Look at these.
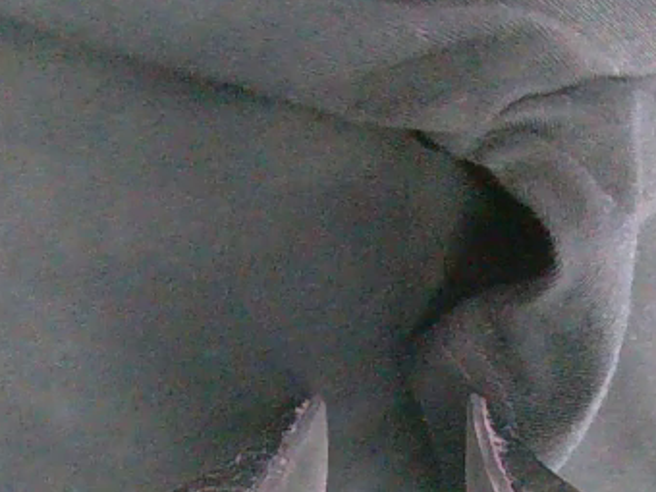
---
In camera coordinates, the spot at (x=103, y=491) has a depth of 13.8 centimeters.
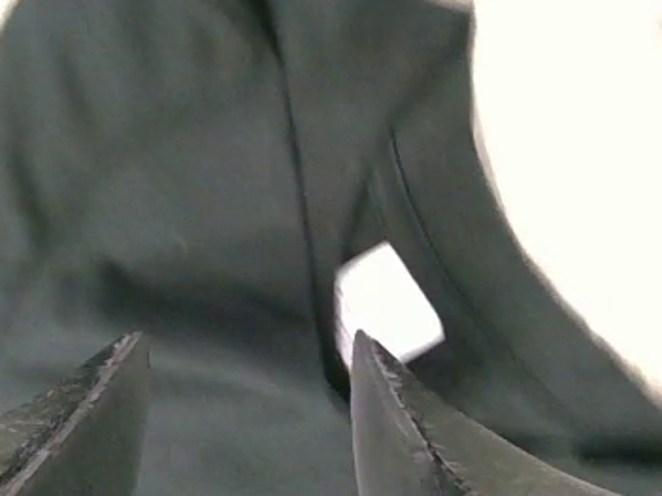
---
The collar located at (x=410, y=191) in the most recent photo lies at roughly 21.0 centimeters from the camera.
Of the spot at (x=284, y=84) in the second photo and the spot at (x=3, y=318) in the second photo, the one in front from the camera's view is the spot at (x=284, y=84) in the second photo.
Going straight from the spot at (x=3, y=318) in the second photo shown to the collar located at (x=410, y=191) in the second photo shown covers 16.9 centimeters.
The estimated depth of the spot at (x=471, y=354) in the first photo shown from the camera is 14.3 centimeters.
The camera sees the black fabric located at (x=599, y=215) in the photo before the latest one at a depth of 12.8 centimeters.
